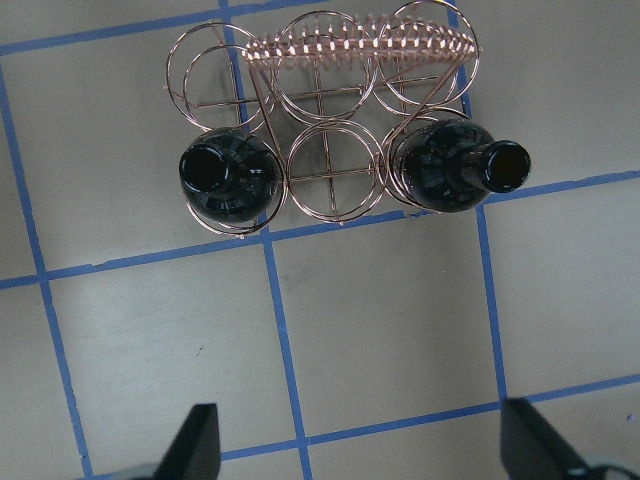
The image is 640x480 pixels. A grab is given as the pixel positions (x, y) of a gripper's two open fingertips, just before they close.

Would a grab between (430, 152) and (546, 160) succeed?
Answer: Yes

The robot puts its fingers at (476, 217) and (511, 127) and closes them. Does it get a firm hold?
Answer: Yes

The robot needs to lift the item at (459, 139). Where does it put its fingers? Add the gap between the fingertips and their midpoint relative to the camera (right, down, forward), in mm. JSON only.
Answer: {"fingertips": [[483, 230], [485, 106]], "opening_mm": 76, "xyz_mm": [97, -42, 284]}

